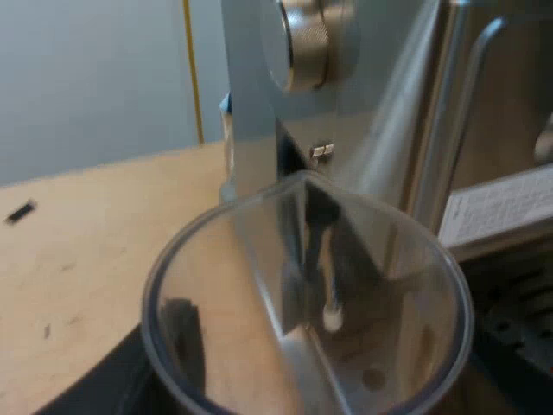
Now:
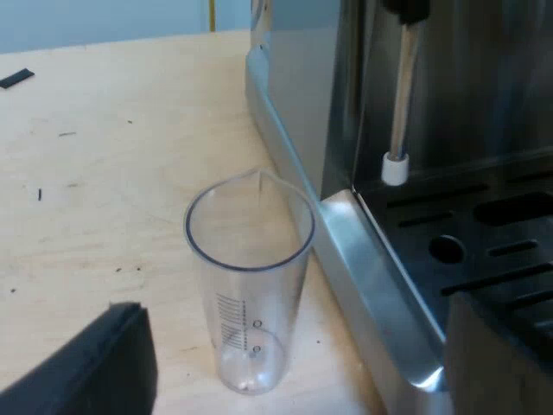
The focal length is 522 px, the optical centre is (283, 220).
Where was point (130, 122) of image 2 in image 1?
[124, 250]
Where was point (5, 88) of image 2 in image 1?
[13, 222]
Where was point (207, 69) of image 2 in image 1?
[190, 188]
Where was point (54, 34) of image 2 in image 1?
[51, 129]
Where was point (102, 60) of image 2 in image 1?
[96, 186]
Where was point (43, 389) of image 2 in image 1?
on the gripper
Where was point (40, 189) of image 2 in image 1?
[47, 327]
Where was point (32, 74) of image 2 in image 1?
[35, 207]
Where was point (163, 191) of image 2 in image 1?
hidden
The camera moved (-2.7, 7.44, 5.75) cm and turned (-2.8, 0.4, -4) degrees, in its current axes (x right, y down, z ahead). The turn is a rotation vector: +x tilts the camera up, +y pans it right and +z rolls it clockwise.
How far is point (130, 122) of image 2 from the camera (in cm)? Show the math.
Same point in image 1: (124, 250)
Lens distortion: small
Corrected for the turn = (124, 250) rotated by (2.8, -0.4, 4) degrees = (119, 213)
Parallax in y = 213 − 122 = 91 px
Pixels from centre = 213 − 220 = -7 px
Depth = (focal length × move down − pixels from centre × move ahead) ÷ parallax = (522 × 7.44 − (-7) × 5.75) ÷ 91 = (3883.68 − (-40.25)) ÷ 91 = 3923.93 ÷ 91 = 43.1 cm
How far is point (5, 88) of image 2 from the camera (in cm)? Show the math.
Same point in image 1: (13, 222)
Lens distortion: small
Corrected for the turn = (13, 222) rotated by (2.8, -0.4, 4) degrees = (9, 177)
Parallax in y = 177 − 88 = 89 px
Pixels from centre = 177 − 220 = -43 px
Depth = (focal length × move down − pixels from centre × move ahead) ÷ parallax = (522 × 7.44 − (-43) × 5.75) ÷ 89 = (3883.68 − (-247.25)) ÷ 89 = 4130.93 ÷ 89 = 46.4 cm
